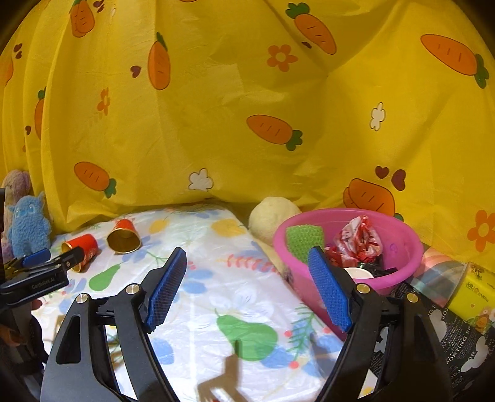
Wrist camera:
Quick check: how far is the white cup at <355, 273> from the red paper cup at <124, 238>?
0.458 m
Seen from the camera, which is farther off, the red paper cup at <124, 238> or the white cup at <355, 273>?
the red paper cup
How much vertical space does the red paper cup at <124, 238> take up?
0.056 m
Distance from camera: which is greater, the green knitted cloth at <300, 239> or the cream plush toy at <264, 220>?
the cream plush toy
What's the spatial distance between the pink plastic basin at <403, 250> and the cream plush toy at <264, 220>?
0.316 m
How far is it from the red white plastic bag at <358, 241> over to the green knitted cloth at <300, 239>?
0.103 m
